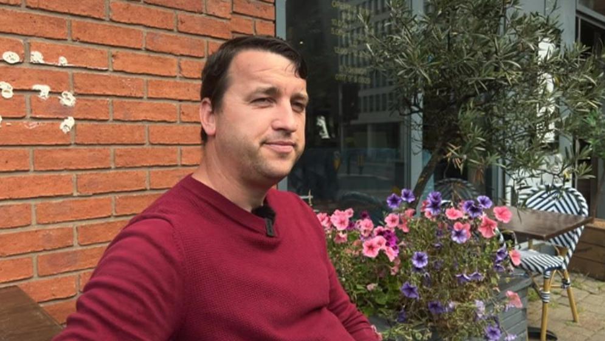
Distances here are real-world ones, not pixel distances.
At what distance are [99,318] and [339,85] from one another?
121 inches

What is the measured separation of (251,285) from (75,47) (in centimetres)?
143

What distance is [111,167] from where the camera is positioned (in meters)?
2.18

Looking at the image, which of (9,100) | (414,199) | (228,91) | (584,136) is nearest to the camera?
(228,91)

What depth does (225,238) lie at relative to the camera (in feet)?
4.16

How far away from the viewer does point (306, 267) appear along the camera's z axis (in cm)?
148

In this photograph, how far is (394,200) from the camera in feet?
8.59

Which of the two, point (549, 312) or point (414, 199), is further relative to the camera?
point (549, 312)

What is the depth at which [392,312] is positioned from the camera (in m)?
2.31

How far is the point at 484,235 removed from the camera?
240cm

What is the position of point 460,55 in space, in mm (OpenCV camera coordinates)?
(855, -620, 2590)

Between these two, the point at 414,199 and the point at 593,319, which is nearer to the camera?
the point at 414,199

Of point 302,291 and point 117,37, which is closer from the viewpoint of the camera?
point 302,291

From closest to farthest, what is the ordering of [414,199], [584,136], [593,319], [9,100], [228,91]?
[228,91] → [9,100] → [414,199] → [584,136] → [593,319]

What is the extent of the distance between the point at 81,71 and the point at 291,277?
1365 mm

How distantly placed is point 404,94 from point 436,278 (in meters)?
1.26

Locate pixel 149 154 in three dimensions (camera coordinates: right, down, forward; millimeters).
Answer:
(-742, -75, 2318)

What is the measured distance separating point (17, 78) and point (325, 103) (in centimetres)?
226

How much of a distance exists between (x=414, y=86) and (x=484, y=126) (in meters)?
0.47

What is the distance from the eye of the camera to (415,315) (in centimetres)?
228

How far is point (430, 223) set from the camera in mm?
2445

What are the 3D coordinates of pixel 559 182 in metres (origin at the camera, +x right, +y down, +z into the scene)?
(1.97, 0.09, 3.68)

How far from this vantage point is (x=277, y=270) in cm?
136
